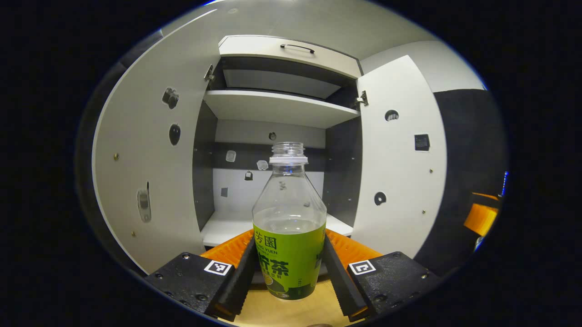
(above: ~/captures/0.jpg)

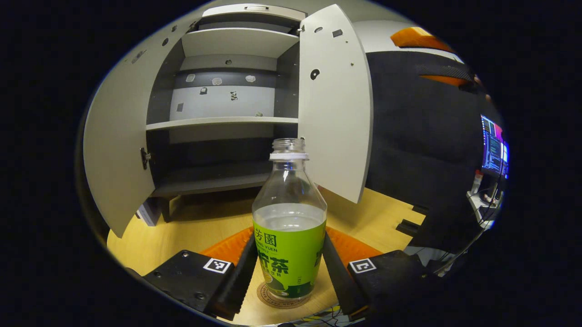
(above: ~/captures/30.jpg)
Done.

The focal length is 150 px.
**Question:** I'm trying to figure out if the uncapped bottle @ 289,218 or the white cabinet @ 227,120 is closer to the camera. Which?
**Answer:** the uncapped bottle

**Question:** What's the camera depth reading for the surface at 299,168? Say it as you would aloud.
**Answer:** one hundred eight millimetres

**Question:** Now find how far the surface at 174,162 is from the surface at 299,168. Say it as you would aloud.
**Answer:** six hundred thirty-five millimetres

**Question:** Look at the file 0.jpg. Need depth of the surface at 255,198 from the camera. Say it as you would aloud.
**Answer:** five hundred sixty-nine millimetres

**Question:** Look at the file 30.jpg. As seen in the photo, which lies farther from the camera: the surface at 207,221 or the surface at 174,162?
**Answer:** the surface at 174,162

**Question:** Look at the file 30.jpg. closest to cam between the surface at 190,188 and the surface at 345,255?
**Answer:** the surface at 345,255

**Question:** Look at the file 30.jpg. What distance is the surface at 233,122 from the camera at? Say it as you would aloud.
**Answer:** three hundred forty-one millimetres

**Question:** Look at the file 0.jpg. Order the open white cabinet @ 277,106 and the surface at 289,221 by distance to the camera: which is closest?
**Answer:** the surface at 289,221

